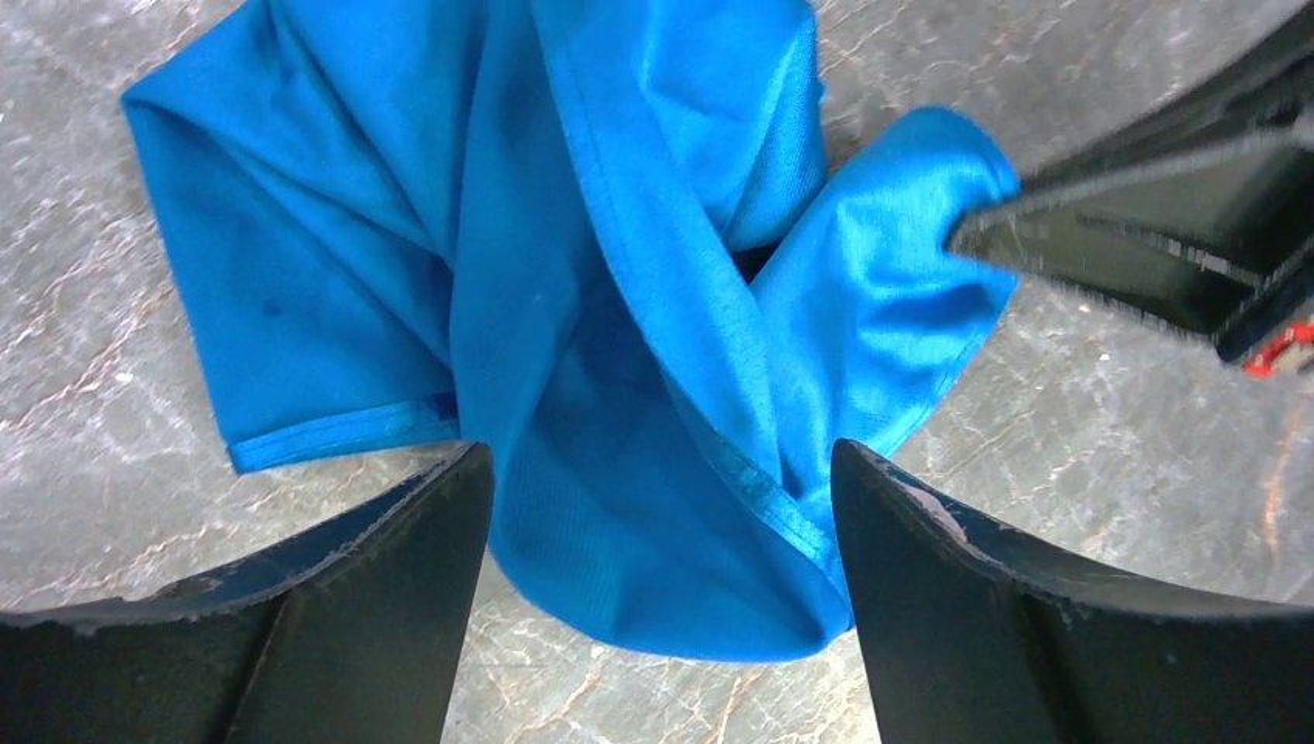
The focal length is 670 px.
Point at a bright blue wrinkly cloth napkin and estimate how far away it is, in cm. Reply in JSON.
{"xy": [467, 182], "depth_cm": 17.8}
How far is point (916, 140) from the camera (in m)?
0.198
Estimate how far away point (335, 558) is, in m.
0.085
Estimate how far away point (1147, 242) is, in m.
0.191
